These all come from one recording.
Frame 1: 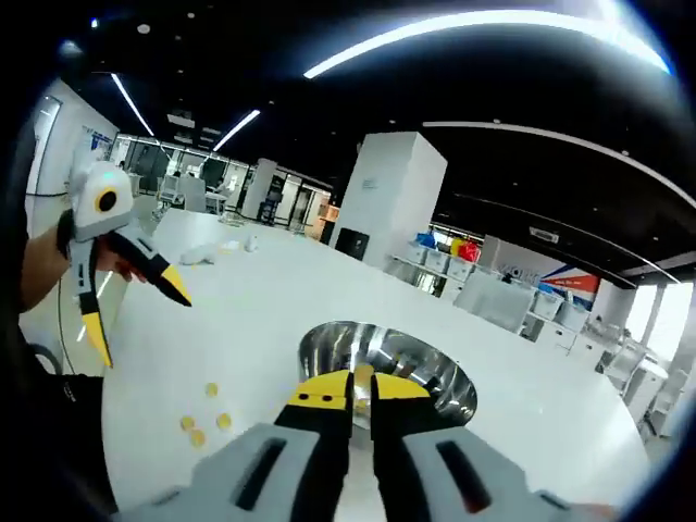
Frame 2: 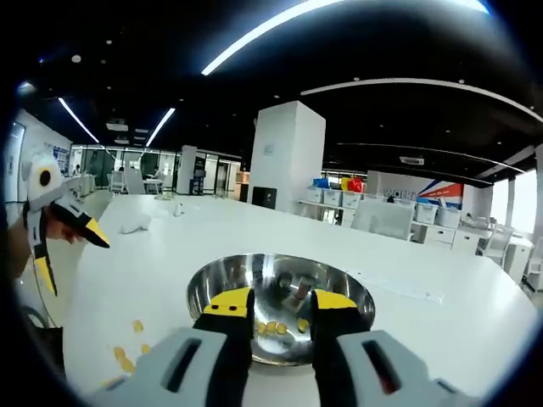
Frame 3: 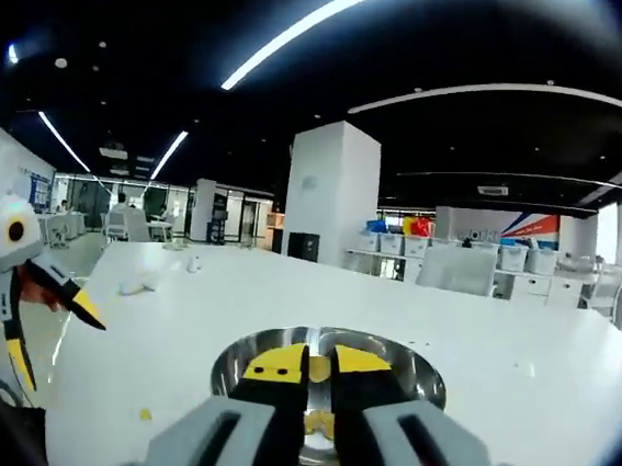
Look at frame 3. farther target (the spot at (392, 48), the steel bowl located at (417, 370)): spot at (392, 48)
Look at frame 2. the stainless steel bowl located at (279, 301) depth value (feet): 0.7
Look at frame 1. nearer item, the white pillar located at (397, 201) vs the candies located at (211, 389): candies
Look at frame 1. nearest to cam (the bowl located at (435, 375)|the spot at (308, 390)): spot at (308, 390)
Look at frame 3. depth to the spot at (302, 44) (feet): 5.8
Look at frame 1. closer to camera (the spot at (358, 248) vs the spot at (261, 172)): spot at (358, 248)
